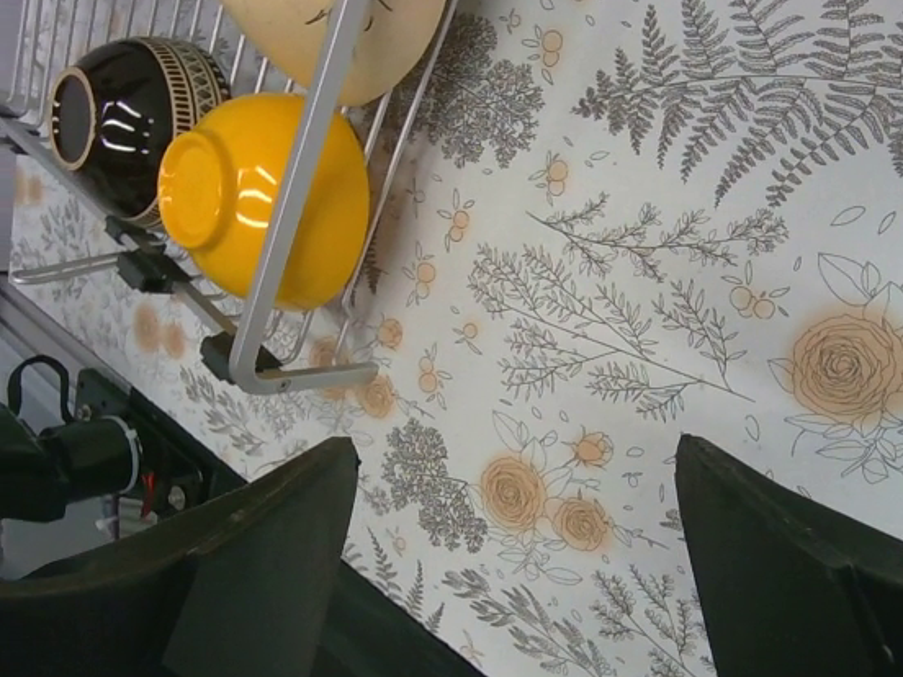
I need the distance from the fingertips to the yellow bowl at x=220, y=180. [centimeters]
20.7 centimeters
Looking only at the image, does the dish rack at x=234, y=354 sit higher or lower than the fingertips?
higher
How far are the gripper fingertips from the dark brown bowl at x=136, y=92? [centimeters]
31.3 centimeters
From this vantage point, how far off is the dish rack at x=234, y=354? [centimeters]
29.5 centimeters
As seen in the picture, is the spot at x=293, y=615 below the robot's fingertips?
yes
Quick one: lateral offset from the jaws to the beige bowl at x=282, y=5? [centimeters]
9.4 centimeters left
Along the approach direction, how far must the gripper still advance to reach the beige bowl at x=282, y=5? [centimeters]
18.9 centimeters
